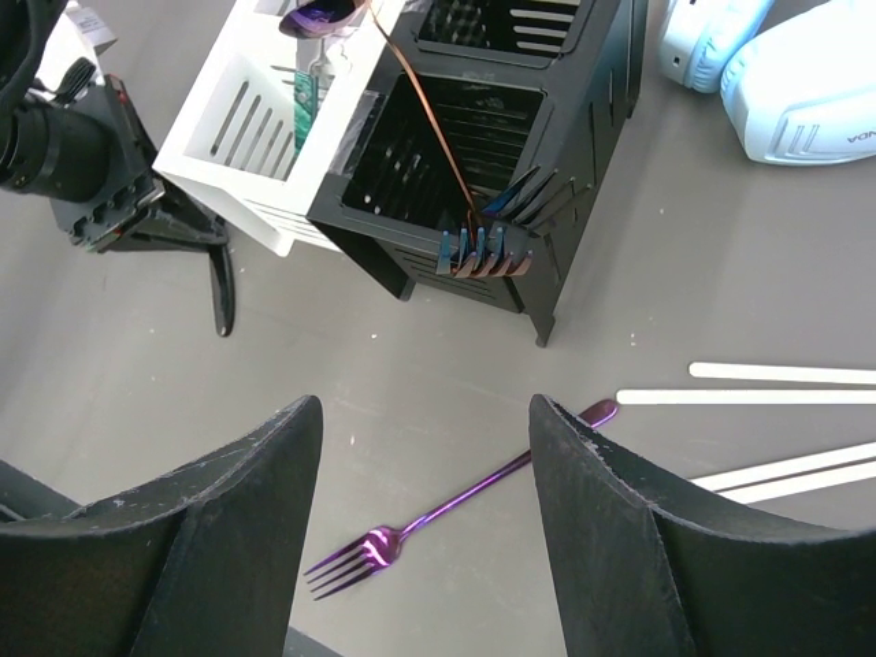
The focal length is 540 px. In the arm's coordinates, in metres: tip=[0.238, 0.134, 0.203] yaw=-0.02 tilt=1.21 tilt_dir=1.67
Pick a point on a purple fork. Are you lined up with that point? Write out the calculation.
Purple fork: at (382, 545)
Spot straight below the gripper: (518, 461)
Gap right in the picture ≈ -0.087 m
Gap up in the picture ≈ -0.050 m
Picture right, in the arm's axes = (cos(yaw), sin(yaw)) = (cos(-0.02), sin(-0.02)) = (1.000, -0.020)
Picture up, in the arm's axes = (-sin(yaw), cos(yaw)) = (0.020, 1.000)
Move = gap right · picture right + gap up · picture up = -0.087 · (1.000, -0.020) + (-0.050) · (0.020, 1.000) = (-0.088, -0.048) m
Target = tip + move = (0.238, 0.134) + (-0.088, -0.048) = (0.150, 0.086) m
Distance to move = √((-0.088)² + (-0.048)²) = 0.100 m
Lined up (within 0.02 m)? 0.100 ≥ 0.02, so no
